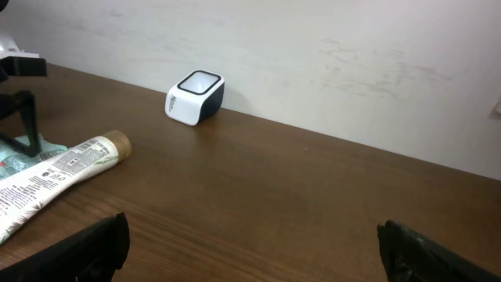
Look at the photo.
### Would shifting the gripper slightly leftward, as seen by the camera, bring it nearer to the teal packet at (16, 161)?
Yes

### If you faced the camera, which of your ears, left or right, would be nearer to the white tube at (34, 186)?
Right

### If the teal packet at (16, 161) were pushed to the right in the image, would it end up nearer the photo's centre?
Yes

